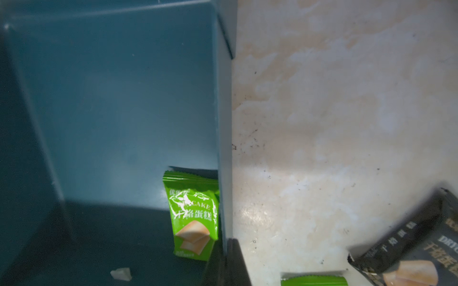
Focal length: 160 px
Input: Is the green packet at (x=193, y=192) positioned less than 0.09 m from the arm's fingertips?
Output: Yes.
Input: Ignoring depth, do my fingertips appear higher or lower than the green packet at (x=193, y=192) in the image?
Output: Lower.
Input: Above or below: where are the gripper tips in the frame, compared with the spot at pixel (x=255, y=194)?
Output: Below.
